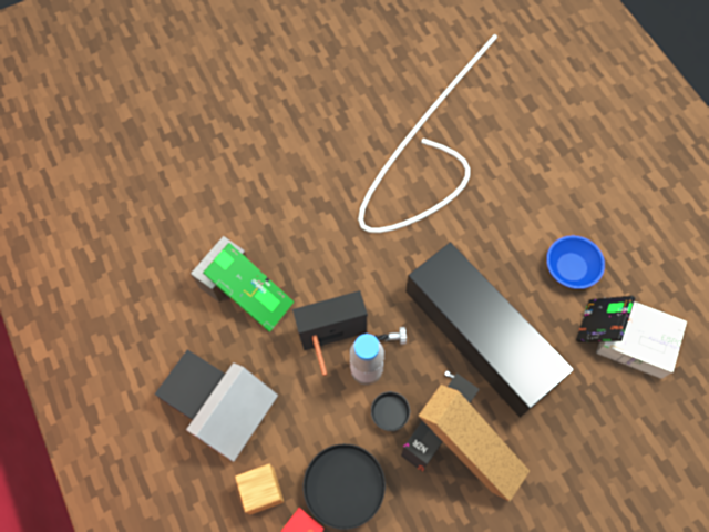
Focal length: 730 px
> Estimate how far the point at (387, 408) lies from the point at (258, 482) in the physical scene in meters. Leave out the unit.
0.194
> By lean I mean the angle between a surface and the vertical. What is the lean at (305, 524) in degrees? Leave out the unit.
90
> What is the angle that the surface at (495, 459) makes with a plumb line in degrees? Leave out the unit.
46
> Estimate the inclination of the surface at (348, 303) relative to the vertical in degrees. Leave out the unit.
90
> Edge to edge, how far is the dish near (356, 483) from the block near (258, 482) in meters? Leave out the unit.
0.027
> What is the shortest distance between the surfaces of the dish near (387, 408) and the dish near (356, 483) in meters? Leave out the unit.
0.034
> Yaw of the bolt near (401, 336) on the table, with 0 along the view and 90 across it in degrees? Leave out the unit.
88
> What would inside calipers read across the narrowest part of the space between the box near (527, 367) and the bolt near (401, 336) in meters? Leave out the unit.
0.039
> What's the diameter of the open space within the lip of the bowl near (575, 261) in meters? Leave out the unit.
0.074
